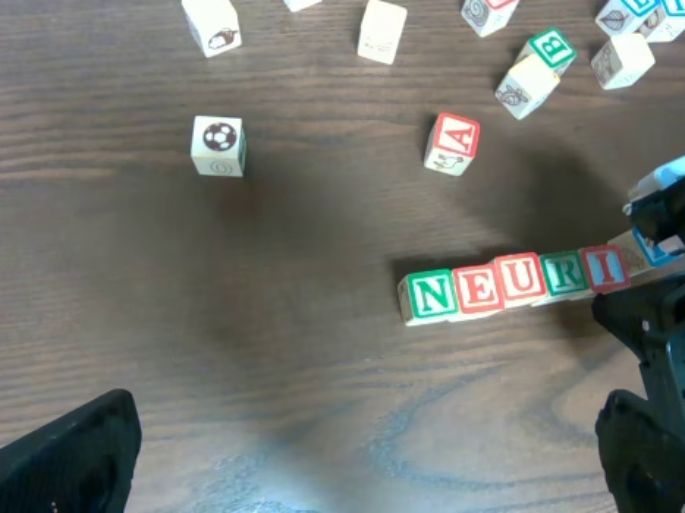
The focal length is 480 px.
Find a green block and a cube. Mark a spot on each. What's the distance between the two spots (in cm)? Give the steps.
Green block: pixel (563, 276), depth ≈ 31.0 cm
Cube: pixel (219, 139), depth ≈ 30.8 cm
Gap in the image plane ≈ 24.1 cm
Depth gap = 31.0 − 30.8 = 0.2 cm
Straight-line distance = √(gap in the image plane² + depth gap²) = √(24.1² + 0.2²) = 24.1 cm
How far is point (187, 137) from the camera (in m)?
0.339
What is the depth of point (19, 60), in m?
0.340
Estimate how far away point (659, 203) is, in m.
0.217
